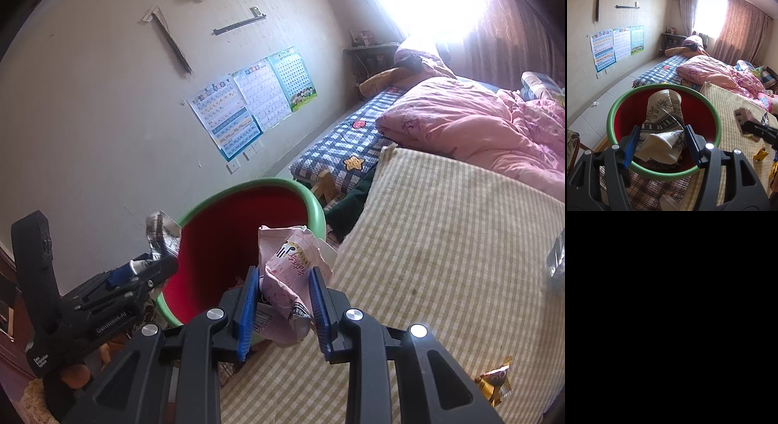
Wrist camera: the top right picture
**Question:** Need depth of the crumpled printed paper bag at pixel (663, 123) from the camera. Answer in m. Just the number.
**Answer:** 0.106

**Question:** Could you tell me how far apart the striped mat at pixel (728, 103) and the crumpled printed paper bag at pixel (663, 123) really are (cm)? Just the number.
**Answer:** 32.7

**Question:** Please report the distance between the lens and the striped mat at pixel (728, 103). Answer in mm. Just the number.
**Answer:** 341

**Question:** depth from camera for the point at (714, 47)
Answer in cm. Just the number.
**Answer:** 219.0

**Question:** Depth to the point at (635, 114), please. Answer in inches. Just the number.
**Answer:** 10.3

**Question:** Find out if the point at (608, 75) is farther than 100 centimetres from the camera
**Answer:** Yes

